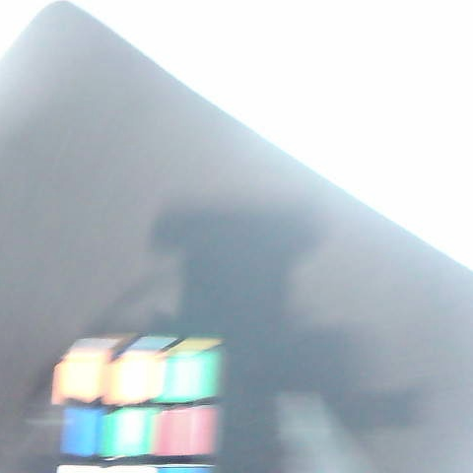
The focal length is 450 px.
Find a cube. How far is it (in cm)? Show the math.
Pixel: (129, 426)
Edges: (101, 432), (154, 432)
Apparent span = 154 - 101 = 53 px
Actual span ≈ 1.9 cm
Distance = focal length · actual span / apparent span = 450 · 1.9 / 53 = 16.1 cm
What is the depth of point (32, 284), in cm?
23.1
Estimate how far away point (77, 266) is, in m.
0.23
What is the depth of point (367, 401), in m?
0.23
